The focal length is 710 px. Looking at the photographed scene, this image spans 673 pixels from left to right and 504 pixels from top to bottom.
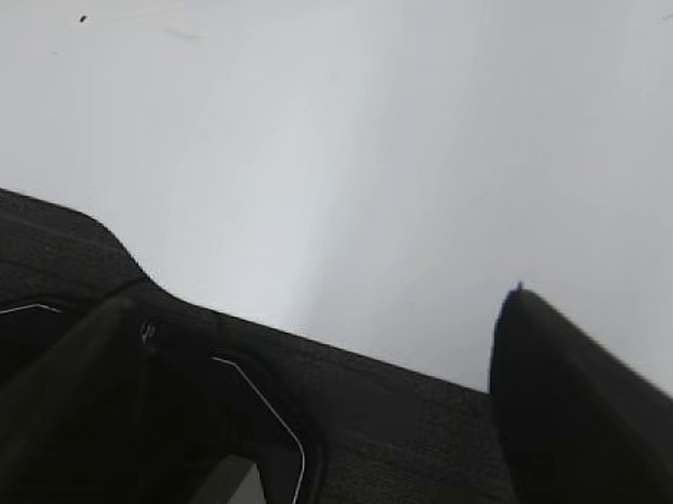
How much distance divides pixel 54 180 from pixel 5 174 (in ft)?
0.069

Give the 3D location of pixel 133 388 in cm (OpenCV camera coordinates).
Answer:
(-3.3, 2.2, 11.5)

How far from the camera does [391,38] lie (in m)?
0.301

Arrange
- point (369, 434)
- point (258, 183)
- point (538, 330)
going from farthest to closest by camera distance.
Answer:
point (369, 434)
point (258, 183)
point (538, 330)

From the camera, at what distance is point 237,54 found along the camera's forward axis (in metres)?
0.302

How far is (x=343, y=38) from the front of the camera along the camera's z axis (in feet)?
0.990

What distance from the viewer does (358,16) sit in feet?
0.993

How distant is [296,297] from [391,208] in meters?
0.054

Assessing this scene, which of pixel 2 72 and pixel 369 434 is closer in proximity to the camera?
pixel 2 72

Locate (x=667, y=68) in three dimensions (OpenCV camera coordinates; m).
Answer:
(0.139, -0.077, 0.297)

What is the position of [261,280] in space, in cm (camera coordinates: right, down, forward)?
(-3.1, 1.1, 29.1)

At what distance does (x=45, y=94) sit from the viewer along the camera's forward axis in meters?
0.302

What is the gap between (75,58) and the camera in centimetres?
30.3

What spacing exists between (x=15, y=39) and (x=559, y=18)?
237 mm

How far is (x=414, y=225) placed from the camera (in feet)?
0.958

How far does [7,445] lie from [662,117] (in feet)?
0.942

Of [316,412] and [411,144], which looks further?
[316,412]

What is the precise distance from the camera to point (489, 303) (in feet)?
0.945

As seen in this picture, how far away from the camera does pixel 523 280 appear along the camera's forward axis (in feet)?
0.948

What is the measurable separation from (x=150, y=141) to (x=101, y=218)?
3.8 cm

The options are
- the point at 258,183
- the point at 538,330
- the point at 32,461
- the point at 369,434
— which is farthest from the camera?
the point at 369,434

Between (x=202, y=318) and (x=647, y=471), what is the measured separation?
37.78 inches

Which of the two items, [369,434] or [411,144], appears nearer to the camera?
[411,144]
